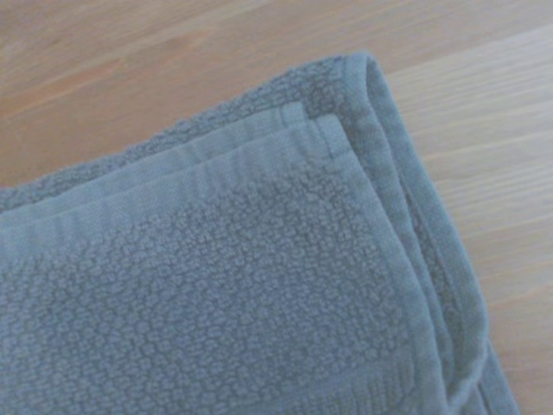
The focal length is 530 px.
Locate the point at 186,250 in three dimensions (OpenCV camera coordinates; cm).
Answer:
(-3.3, 1.5, 19.6)

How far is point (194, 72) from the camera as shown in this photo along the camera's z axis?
22.4cm

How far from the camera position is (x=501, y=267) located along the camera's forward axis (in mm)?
182

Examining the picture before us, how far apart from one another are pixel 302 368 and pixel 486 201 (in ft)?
0.282

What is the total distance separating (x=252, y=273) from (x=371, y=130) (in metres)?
0.067

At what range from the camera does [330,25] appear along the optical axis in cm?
21.2

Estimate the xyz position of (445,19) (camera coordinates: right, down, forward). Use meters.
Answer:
(0.064, -0.072, 0.201)

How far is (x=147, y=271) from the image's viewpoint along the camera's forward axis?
0.650 feet

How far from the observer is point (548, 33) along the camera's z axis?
19.0 cm

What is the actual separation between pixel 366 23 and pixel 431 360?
127 millimetres

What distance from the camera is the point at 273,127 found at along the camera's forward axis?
19.8 centimetres

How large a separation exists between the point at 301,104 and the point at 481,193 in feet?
0.236

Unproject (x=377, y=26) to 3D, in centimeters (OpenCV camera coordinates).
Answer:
(3.9, -7.1, 20.7)

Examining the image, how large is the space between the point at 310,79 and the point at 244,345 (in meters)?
0.100

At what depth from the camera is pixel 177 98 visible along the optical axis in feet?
0.735

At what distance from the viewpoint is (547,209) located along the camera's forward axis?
0.594ft

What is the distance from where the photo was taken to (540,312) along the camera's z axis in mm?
177

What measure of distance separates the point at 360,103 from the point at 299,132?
24 mm
